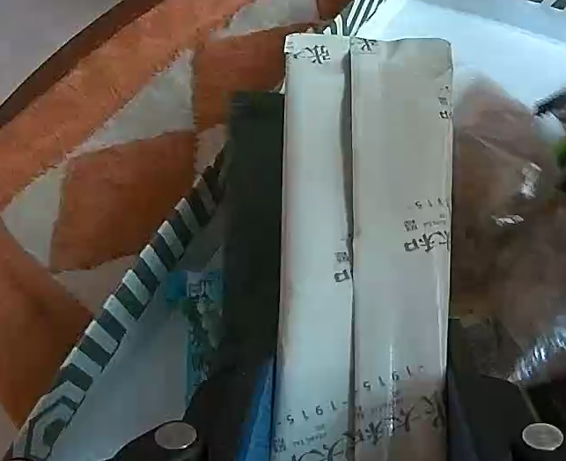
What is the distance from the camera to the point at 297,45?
137 mm

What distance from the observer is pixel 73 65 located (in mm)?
296

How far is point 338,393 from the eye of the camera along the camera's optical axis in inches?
3.95

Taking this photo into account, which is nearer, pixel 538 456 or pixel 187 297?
pixel 538 456

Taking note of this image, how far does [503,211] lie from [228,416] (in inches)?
3.98

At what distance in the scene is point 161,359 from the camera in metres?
0.176

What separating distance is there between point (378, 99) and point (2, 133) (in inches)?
9.24

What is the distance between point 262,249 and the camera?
143 millimetres

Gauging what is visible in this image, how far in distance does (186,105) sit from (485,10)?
16.6 centimetres

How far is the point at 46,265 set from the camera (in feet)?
0.740

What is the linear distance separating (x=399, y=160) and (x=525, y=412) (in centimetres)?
6.1

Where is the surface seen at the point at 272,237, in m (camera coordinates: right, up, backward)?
(-0.003, -0.002, -0.144)

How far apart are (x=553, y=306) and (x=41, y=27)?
1343 millimetres

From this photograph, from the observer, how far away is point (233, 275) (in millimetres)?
144

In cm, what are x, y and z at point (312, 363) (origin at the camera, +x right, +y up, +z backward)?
(0.5, -2.6, -10.3)

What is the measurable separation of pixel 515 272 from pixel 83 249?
177 mm

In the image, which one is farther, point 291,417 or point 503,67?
point 503,67

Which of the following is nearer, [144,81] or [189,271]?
[189,271]

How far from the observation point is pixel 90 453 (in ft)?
0.515

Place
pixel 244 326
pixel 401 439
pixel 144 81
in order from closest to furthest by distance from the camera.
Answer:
pixel 401 439
pixel 244 326
pixel 144 81

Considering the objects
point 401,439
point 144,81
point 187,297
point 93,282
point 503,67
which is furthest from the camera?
point 144,81

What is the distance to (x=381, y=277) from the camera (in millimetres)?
108

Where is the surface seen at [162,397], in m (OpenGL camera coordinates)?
(-0.041, -0.055, -0.171)
